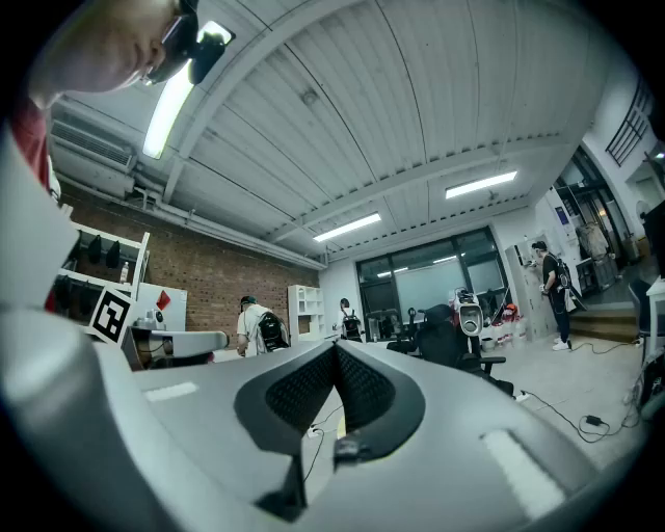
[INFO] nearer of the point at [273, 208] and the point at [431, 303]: point at [273, 208]
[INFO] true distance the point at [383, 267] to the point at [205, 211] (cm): 403
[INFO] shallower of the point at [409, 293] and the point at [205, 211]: point at [205, 211]
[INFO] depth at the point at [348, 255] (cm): 413
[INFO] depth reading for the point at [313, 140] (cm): 137
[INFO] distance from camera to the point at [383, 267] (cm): 402
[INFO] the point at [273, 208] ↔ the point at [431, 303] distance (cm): 377
